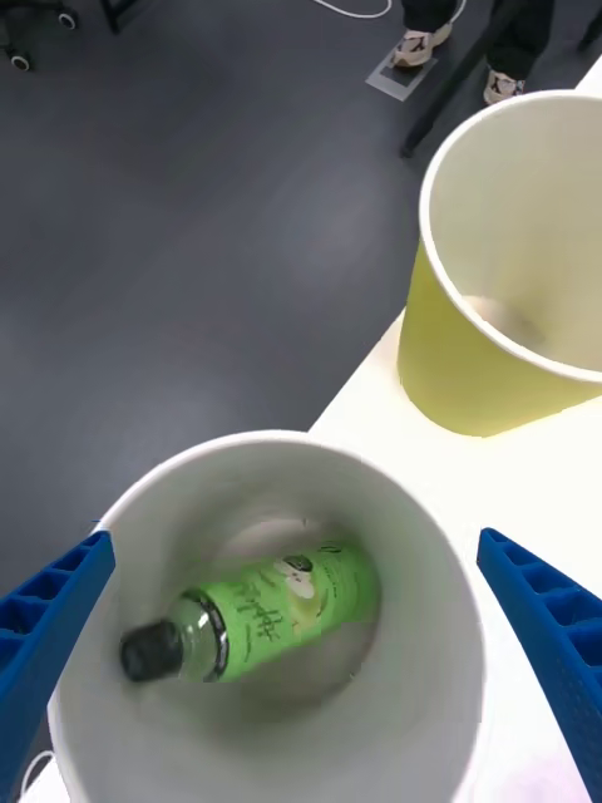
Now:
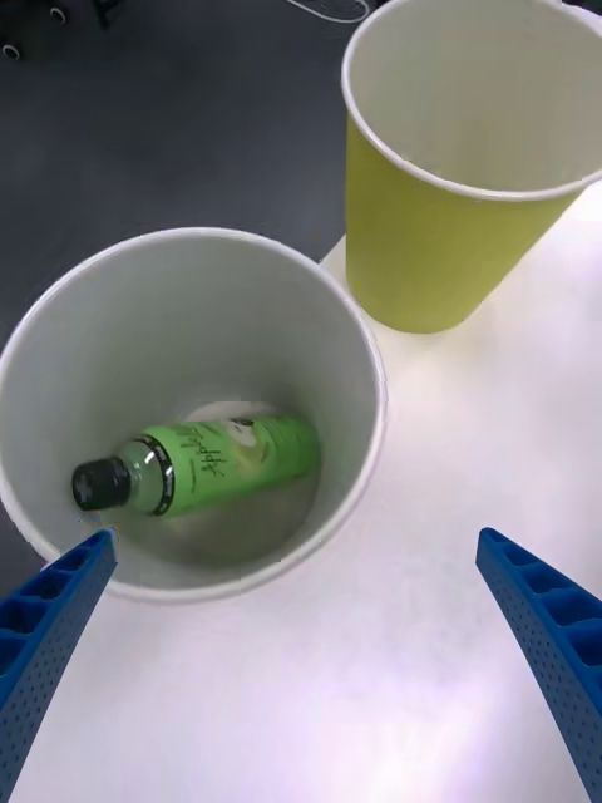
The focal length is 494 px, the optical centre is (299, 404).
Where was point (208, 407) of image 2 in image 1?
[255, 526]
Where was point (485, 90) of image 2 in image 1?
[564, 195]
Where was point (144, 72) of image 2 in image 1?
[157, 80]
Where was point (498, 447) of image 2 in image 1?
[563, 566]
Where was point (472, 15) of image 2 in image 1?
[558, 125]
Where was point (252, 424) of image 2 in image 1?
[311, 569]
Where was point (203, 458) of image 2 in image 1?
[260, 622]
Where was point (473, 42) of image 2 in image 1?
[556, 149]
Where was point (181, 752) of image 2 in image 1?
out of view
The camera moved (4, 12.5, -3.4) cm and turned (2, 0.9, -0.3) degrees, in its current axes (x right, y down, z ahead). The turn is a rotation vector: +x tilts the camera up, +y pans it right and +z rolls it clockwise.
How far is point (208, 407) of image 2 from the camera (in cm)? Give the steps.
Same point in image 1: (255, 526)
Lens distortion: small
Corrected for the turn = (255, 526) rotated by (-2, -0.9, 0.3) degrees = (246, 544)
Disparity in y = 544 − 407 = 137 px
Pixels from centre = 544 − 404 = 140 px
Depth = (focal length × move down − pixels from centre × move ahead) ÷ disparity = (494 × 12.5 − 140 × (-3.4)) ÷ 137 = (6175 − (-476)) ÷ 137 = 6651 ÷ 137 = 48.5 cm
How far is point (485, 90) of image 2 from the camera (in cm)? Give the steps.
Same point in image 1: (564, 195)
Lens distortion: small
Corrected for the turn = (564, 195) rotated by (-2, -0.9, 0.3) degrees = (552, 218)
Disparity in y = 218 − 90 = 128 px
Pixels from centre = 218 − 404 = -186 px
Depth = (focal length × move down − pixels from centre × move ahead) ÷ disparity = (494 × 12.5 − (-186) × (-3.4)) ÷ 128 = (6175 − 632.4) ÷ 128 = 5542.6 ÷ 128 = 43.3 cm
